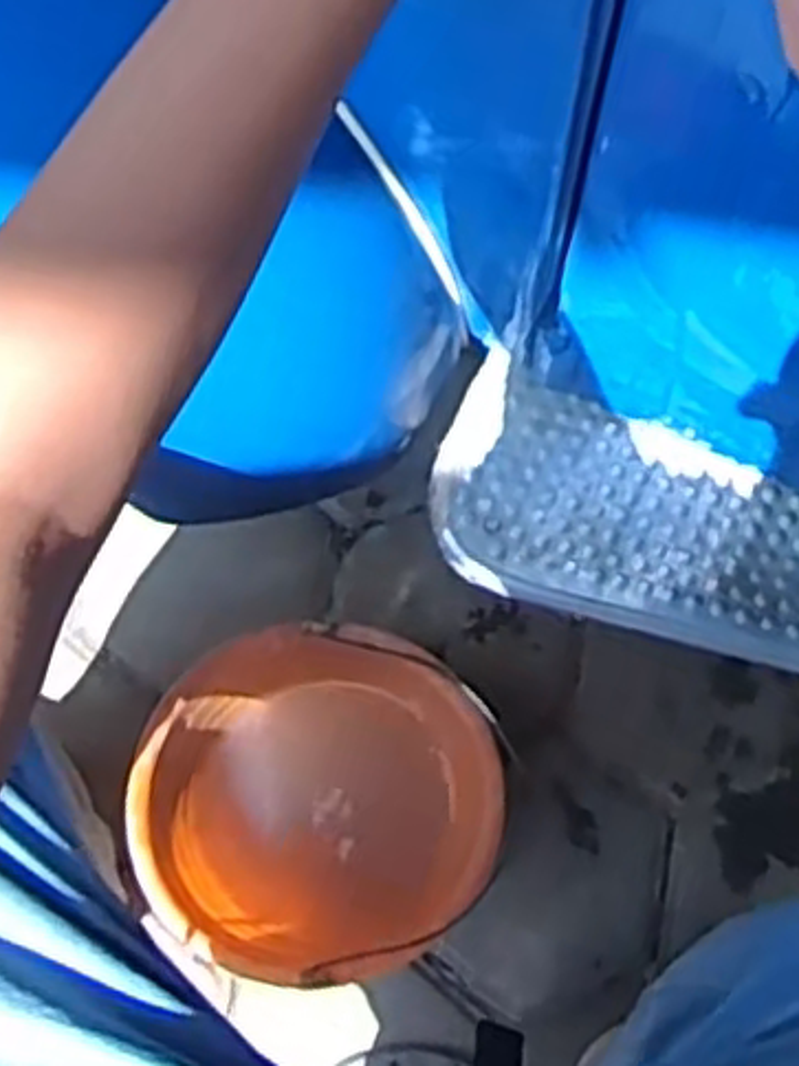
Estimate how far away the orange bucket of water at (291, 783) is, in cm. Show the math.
Edges: (122, 808), (507, 808)
Actual size ≈ 27.4 cm
Size in pixels = 507 - 122 = 385 px
Focal length ≈ 1290 px
Depth = focal length × actual size / size in pixels = 1290 × 27.4 / 385 = 91.8 cm
